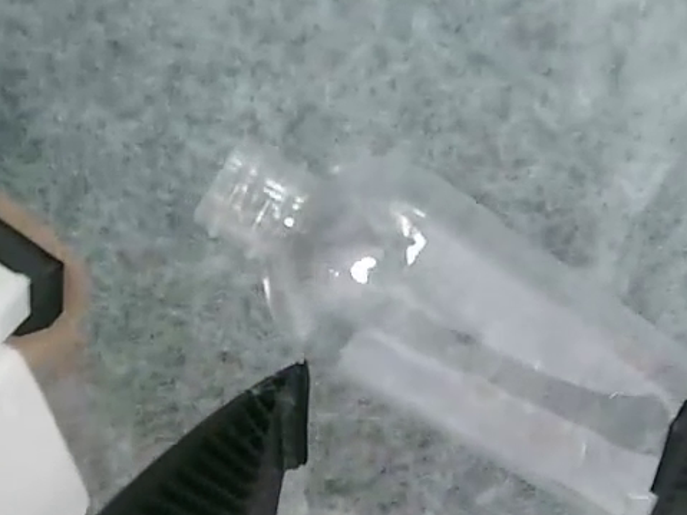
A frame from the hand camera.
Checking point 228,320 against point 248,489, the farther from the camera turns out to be point 228,320.
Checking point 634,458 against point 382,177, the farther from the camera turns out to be point 634,458.
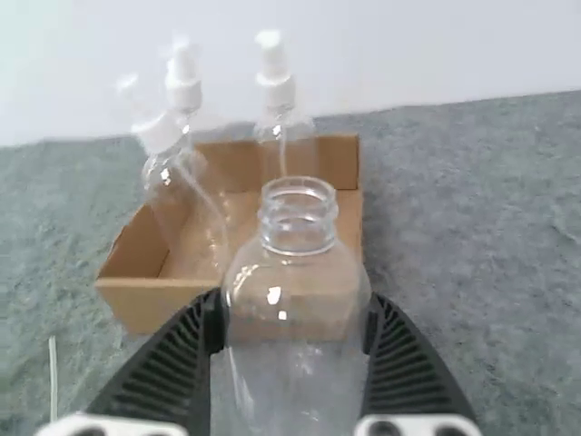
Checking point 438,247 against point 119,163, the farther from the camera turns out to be point 119,163.
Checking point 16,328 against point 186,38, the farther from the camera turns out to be point 186,38.
